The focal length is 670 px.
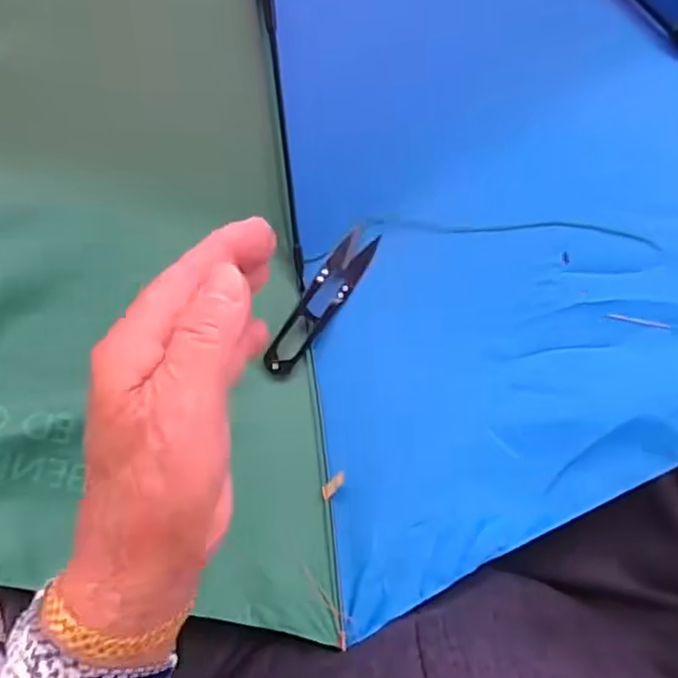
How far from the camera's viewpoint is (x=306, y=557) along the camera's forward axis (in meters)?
0.357

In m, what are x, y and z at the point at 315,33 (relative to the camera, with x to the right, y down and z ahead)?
(-0.013, -0.171, 0.380)

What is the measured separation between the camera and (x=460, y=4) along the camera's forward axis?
0.383 metres

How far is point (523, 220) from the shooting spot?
0.402 meters

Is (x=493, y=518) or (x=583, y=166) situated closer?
(x=493, y=518)

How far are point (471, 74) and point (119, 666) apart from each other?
0.350 meters

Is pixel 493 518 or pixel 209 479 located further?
pixel 493 518

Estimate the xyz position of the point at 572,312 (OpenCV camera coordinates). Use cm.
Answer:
(13.3, -1.5, 38.0)

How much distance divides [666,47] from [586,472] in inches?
9.65

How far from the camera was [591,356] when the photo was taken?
1.213 feet

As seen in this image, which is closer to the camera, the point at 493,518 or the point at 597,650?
the point at 597,650

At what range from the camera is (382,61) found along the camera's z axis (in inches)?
15.35

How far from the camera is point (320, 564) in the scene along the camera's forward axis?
0.355 meters

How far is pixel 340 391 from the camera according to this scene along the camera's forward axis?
1.295 feet

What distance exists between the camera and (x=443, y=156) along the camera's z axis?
403mm

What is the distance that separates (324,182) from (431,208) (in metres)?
0.067

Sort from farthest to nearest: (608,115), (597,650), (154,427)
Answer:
1. (608,115)
2. (597,650)
3. (154,427)

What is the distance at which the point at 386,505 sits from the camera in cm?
36.4

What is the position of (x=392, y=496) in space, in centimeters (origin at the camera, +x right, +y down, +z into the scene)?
(3.0, 8.8, 36.6)

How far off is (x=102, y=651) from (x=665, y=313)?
0.317 metres

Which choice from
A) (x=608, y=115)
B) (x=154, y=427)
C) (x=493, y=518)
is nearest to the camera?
(x=154, y=427)

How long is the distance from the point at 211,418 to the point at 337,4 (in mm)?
265

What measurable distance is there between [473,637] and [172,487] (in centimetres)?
16.8
